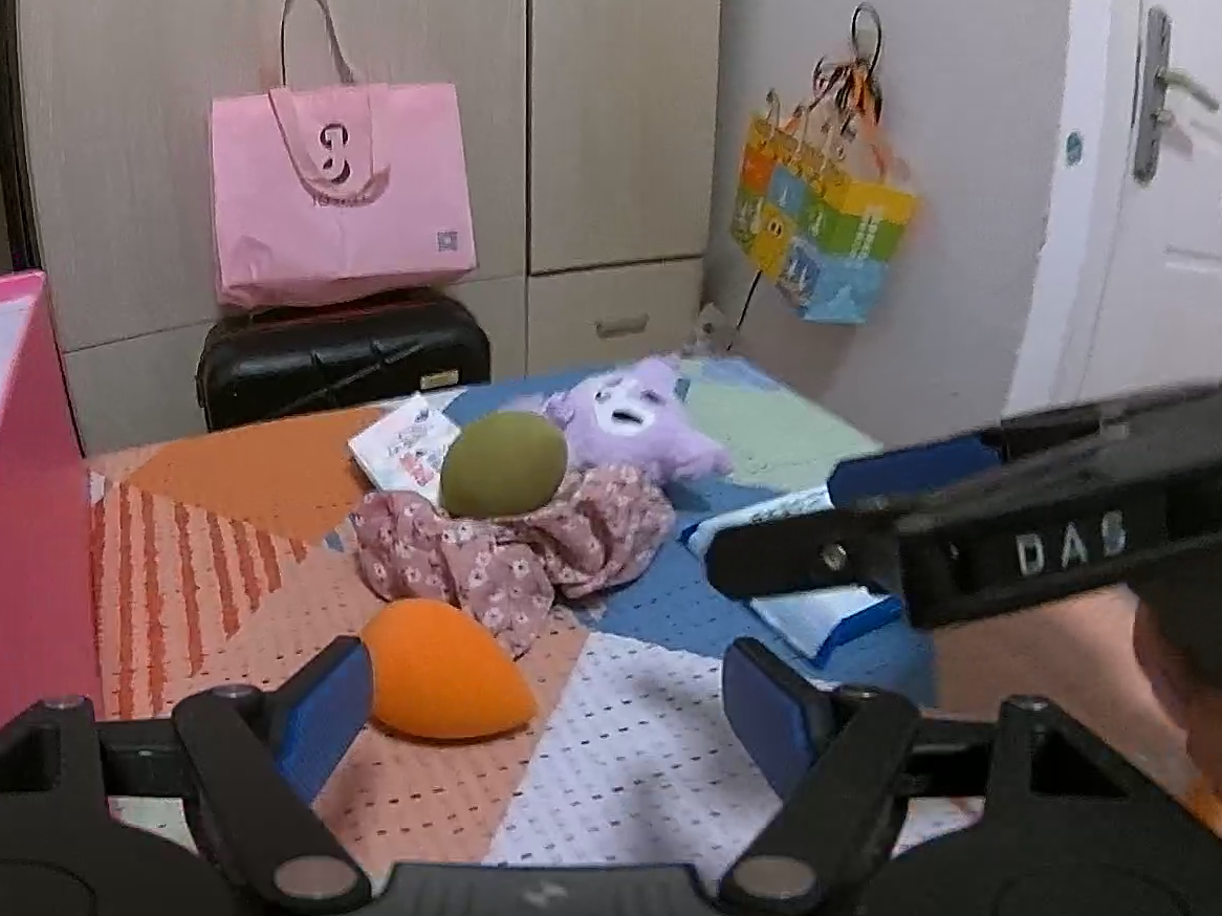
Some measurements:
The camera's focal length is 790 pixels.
**Moving the purple plush toy toward the orange teardrop sponge: is that a move to the left or to the right in this view?**
Left.

**Compared with the orange teardrop sponge, which side is the patchwork table cover at [637, 766] on in the image, left or right?**
Right.

**width of the olive-green ball less than 80 mm?**
Yes.

**The purple plush toy is the destination. Which way should the open pink box at [19, 494] be pushed: left or right?**
Right.

**To put the olive-green ball at the patchwork table cover at [637, 766], which way in the frame must it move? Answer with up or down.**
Down.

**From the camera's view, to reach the crumpled floral cloth at [511, 546], which way must the open pink box at [19, 494] travel horizontally?**
Right.

**Keeping the open pink box at [19, 494] where it is, which way must the olive-green ball be moved to reach it, right or left?**
Left.

